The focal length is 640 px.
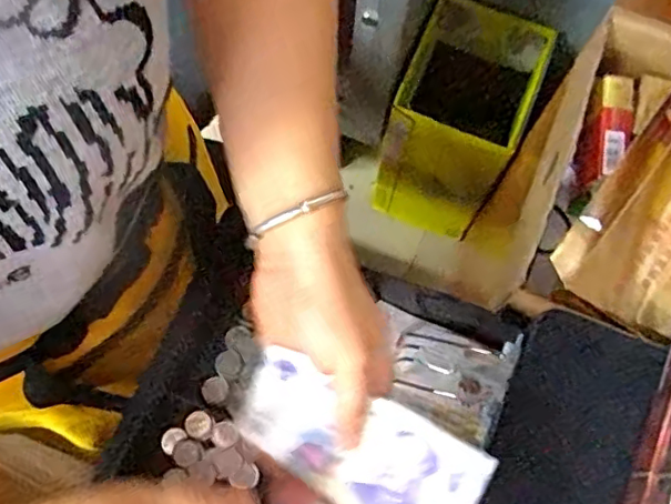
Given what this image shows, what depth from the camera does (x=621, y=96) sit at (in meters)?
0.539

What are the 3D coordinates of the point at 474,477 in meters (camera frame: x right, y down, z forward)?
(0.069, 0.115, 0.320)

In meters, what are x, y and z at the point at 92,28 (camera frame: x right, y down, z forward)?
(-0.088, -0.079, 0.234)

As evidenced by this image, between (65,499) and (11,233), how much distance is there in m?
0.125

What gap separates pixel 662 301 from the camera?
493mm

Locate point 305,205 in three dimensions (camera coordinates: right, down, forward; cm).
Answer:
(-1.7, -2.2, 33.6)

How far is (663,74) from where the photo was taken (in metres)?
0.560

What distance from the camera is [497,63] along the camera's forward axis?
125.2cm

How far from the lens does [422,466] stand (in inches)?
13.18

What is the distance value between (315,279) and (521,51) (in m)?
0.999

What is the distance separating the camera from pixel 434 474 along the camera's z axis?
1.085ft

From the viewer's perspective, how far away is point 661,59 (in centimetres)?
56.2

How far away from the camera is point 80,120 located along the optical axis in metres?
0.244

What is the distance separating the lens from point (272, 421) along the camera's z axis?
35.6 centimetres
